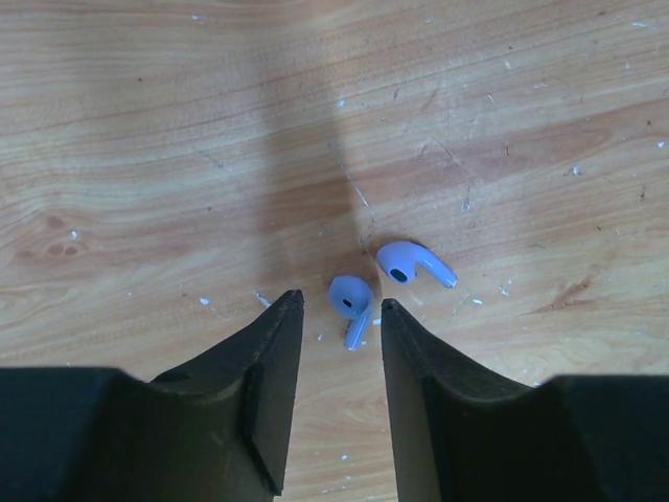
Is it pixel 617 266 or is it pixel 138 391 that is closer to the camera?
pixel 138 391

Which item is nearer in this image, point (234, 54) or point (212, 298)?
point (234, 54)

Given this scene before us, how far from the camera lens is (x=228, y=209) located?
0.470 ft

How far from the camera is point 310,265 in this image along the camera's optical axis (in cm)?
15.3

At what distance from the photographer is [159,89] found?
0.13 m

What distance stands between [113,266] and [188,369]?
92mm

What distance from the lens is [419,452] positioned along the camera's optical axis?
6.8cm

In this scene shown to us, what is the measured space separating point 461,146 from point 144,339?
142 millimetres

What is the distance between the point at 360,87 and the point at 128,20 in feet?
0.23

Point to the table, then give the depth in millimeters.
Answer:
(158,157), 135 millimeters

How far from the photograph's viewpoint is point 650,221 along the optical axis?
0.15 metres

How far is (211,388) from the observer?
65 millimetres

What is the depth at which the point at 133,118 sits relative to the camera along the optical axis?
130 mm

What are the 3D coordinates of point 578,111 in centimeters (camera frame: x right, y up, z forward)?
(7.9, 4.7, 13.3)

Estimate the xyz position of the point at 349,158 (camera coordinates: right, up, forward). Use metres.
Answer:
(0.003, 0.032, 0.138)

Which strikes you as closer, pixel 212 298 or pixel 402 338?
pixel 402 338

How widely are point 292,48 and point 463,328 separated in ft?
0.40

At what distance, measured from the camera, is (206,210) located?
0.470ft
